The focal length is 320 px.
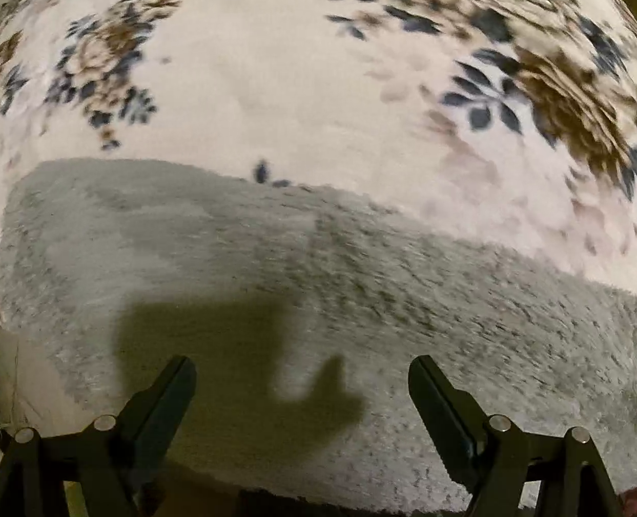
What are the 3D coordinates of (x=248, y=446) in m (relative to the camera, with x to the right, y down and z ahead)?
(-0.052, 0.144, 0.206)

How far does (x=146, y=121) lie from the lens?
230 mm

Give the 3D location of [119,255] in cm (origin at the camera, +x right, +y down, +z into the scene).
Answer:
(-16.3, -0.4, 22.2)

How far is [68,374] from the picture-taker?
0.21 m

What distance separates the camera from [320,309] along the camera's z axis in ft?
0.70

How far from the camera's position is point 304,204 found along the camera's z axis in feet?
0.73

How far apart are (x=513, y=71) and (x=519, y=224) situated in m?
0.15

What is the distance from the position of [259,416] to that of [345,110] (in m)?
0.24

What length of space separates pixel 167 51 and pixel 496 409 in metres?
0.44

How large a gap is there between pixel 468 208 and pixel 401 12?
20.2cm

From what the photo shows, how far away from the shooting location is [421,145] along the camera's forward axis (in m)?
0.22

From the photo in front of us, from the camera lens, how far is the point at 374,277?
21.3 cm

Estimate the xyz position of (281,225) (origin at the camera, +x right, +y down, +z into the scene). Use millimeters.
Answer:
(-26, -23, 219)

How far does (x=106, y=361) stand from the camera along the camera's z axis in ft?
0.69

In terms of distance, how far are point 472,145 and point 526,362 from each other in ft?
0.58

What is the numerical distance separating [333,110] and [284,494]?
308 mm

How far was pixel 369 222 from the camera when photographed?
221 millimetres

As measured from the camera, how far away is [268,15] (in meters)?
0.23
